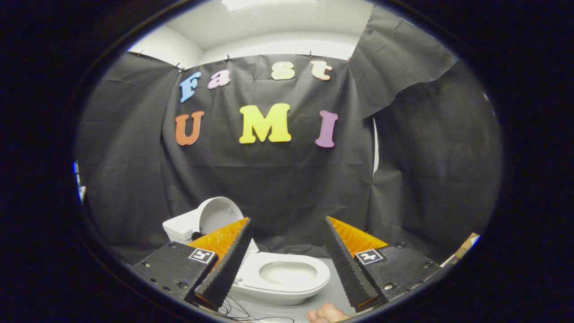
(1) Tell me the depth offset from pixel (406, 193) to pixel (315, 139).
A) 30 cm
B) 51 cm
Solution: B
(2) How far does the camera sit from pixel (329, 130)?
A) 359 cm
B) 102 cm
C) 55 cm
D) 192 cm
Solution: B
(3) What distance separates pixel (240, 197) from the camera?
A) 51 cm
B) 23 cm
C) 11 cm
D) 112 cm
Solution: D
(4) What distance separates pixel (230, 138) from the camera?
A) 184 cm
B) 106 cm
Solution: B
